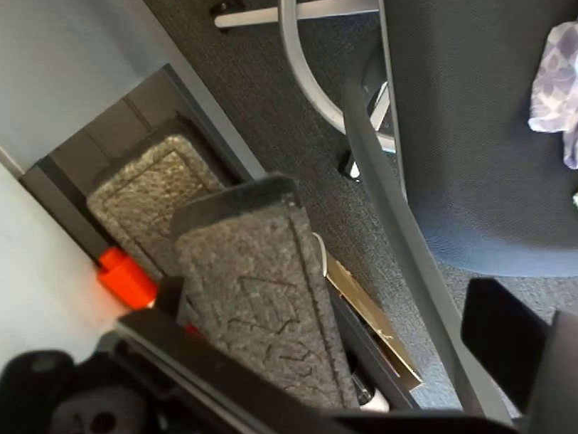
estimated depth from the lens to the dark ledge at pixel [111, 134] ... 21 cm
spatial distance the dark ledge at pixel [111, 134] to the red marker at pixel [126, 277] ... 6 cm
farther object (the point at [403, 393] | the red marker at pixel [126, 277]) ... the point at [403, 393]
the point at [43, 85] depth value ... 29 cm
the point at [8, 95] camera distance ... 24 cm
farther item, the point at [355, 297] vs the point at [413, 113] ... the point at [355, 297]
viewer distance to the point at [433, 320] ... 29 cm
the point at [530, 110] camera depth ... 39 cm
